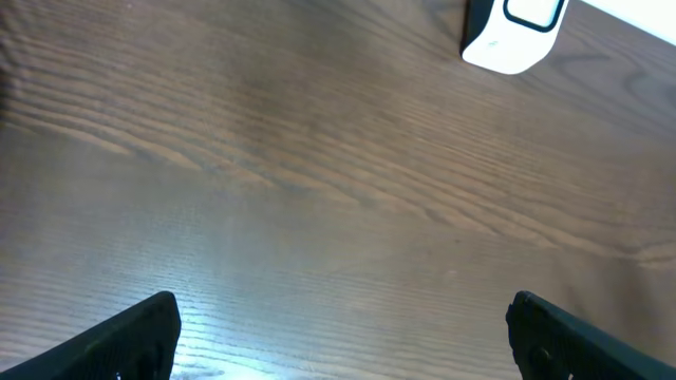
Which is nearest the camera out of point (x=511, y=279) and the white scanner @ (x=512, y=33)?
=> The white scanner @ (x=512, y=33).
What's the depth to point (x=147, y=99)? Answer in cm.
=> 31.9 cm.
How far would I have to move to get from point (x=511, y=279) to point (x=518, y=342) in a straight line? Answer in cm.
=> 38.0 cm.
